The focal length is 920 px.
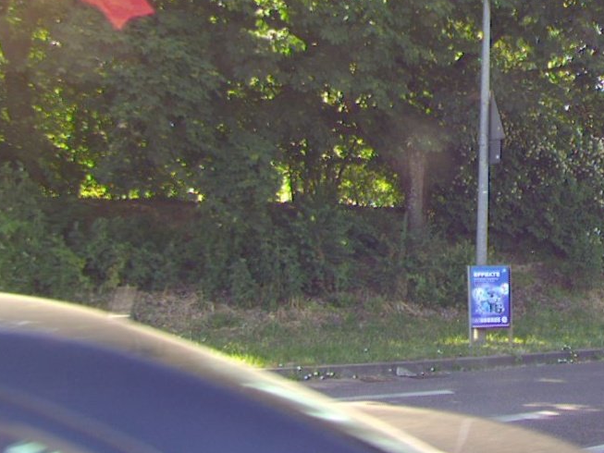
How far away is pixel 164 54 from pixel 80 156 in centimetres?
832

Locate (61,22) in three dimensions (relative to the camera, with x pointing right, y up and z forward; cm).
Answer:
(-293, 249, 1265)

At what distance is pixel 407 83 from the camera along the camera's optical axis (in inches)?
642

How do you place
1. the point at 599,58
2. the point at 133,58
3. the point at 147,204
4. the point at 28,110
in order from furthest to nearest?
1. the point at 28,110
2. the point at 147,204
3. the point at 599,58
4. the point at 133,58

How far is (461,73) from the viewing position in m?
15.1

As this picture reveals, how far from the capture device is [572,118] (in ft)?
71.7

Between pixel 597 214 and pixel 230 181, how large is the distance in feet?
30.3

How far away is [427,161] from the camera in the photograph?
16.6 m

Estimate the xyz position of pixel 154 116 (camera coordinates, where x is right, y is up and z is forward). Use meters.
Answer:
(-1.82, 1.39, 12.70)

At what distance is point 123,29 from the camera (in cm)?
1261

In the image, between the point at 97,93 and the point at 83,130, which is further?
the point at 83,130

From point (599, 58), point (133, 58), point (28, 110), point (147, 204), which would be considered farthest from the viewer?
point (28, 110)

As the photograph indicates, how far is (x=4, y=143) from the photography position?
55.8 feet

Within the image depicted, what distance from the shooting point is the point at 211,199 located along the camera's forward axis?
13.8 m

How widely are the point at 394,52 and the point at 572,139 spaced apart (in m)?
9.61

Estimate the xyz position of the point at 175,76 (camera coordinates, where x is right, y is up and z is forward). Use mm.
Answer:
(-1558, 1870, 12606)

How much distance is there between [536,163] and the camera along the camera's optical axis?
770 inches

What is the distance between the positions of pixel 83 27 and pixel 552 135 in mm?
11472

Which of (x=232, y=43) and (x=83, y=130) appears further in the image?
(x=83, y=130)

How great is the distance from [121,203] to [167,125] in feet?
16.1

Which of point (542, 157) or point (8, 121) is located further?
point (542, 157)

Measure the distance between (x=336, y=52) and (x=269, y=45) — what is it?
1.26 meters

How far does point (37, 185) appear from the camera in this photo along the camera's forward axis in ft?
58.5
